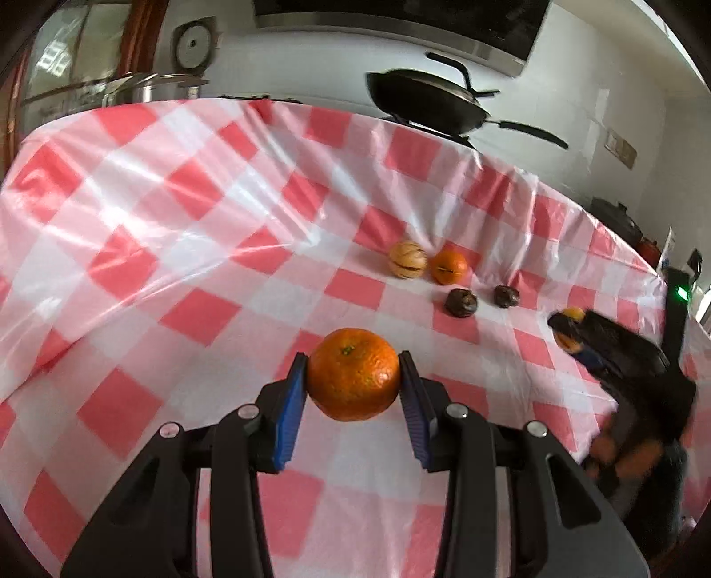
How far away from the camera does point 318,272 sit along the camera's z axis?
29.6 cm

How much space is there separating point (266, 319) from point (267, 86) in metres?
0.95

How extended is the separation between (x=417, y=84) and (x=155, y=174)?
48.4 cm

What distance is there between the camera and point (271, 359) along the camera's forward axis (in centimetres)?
19.1

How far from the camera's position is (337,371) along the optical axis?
10.1 cm

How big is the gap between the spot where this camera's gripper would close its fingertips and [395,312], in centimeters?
14.6

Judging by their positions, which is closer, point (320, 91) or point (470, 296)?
point (470, 296)

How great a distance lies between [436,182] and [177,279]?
305 millimetres

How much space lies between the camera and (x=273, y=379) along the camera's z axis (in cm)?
17.8

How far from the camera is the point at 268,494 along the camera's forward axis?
0.11 meters

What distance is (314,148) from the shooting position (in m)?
0.31

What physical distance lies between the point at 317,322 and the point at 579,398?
1.011ft

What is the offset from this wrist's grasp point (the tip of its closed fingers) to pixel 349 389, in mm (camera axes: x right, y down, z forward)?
(-2, 1, -33)

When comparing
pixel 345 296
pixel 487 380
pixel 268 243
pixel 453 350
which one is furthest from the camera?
pixel 268 243

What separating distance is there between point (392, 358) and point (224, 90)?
3.754ft

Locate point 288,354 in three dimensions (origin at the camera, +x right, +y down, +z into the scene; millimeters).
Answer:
(-51, 47, 199)

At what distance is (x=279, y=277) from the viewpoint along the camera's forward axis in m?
0.27

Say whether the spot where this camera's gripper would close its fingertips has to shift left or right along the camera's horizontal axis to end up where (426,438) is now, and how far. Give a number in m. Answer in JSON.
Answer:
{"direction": "right", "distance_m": 0.021}

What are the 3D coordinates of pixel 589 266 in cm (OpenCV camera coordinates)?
(34.5, -3.9, 29.0)

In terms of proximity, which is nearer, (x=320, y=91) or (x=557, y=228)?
(x=557, y=228)

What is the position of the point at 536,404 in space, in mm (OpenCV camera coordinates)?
(174, 107, 204)

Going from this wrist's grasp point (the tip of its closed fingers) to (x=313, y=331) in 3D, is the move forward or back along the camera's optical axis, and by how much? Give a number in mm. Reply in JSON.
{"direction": "forward", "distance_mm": 94}

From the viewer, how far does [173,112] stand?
0.19 metres

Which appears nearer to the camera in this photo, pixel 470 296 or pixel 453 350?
pixel 453 350

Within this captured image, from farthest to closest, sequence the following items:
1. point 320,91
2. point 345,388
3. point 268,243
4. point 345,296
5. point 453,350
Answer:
point 320,91
point 268,243
point 345,296
point 453,350
point 345,388

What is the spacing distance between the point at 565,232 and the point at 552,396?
0.711 ft

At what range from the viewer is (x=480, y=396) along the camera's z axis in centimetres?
20.4
